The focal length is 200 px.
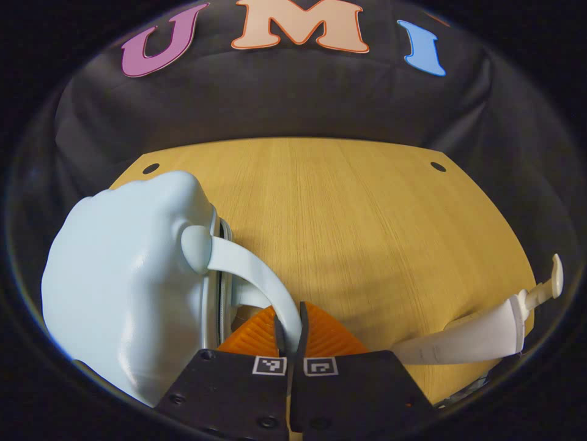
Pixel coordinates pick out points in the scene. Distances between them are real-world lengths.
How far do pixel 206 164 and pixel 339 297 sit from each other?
43.6cm

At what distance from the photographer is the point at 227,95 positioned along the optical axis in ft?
1.269

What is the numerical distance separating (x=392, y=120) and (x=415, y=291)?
0.532 metres

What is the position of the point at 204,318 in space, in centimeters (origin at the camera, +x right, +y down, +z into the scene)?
(-6.3, 7.8, 11.1)

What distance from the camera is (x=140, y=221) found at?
10.2 centimetres

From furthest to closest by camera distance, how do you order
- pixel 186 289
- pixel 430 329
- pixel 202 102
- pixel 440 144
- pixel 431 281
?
pixel 440 144
pixel 202 102
pixel 431 281
pixel 430 329
pixel 186 289

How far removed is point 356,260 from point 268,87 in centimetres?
48.4

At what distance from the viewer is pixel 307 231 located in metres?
0.288

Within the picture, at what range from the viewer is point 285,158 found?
17.25 inches

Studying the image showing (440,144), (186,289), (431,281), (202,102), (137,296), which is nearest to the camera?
(137,296)

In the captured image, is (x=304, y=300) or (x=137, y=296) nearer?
(x=137, y=296)

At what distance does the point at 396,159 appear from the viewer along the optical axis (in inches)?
18.07

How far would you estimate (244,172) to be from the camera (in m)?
0.403

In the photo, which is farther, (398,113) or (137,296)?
(398,113)

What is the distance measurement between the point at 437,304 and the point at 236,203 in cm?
37.0

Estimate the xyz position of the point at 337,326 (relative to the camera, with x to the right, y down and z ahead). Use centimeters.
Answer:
(2.7, 7.4, 10.2)

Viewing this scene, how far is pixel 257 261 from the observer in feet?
0.409

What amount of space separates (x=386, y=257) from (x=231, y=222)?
9.58 inches

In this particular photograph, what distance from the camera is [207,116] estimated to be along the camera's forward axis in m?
0.432

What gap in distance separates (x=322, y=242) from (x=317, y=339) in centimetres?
18.9

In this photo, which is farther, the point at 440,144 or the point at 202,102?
the point at 440,144

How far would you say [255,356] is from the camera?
66 millimetres

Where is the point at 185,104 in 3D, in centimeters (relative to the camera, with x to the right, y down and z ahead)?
(-29.5, -36.2, 38.5)
